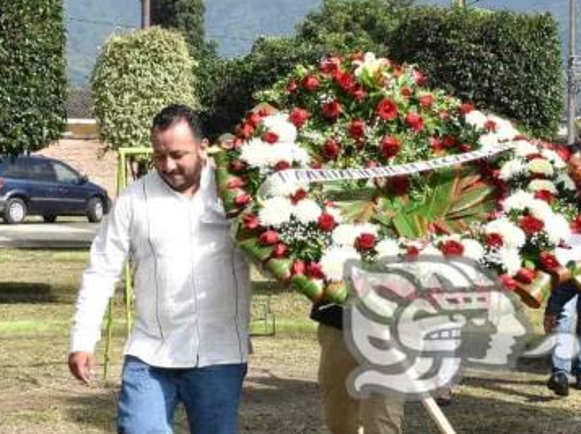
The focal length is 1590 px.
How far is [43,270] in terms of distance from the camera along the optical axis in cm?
2754

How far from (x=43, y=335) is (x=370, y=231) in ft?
36.5

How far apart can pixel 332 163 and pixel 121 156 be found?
19.3 ft

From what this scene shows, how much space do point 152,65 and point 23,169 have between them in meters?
13.7

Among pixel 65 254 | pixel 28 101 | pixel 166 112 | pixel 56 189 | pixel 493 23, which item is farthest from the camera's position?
pixel 56 189

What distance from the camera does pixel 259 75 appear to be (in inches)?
1379

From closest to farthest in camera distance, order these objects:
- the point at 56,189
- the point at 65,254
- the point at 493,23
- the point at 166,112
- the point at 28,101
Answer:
the point at 166,112
the point at 28,101
the point at 493,23
the point at 65,254
the point at 56,189

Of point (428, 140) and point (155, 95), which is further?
point (155, 95)

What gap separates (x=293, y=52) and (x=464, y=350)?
28.6 metres

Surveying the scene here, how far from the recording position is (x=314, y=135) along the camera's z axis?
693 cm

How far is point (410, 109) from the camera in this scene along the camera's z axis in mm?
7136

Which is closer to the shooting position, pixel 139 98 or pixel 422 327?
pixel 422 327

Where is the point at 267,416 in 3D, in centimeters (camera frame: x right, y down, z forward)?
(-17, 148, 1173)

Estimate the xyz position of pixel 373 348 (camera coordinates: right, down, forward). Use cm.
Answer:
(36, 57, 687)

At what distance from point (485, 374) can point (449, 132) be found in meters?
6.95

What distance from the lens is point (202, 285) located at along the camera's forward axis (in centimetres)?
659

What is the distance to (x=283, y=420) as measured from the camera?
11594 millimetres

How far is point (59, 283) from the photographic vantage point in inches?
971

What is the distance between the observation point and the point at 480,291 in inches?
268

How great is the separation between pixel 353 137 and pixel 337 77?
0.29m

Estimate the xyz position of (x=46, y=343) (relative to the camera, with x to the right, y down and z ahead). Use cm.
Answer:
(-252, 131, 1650)

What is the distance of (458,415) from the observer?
11594 millimetres

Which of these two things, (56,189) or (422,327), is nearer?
(422,327)
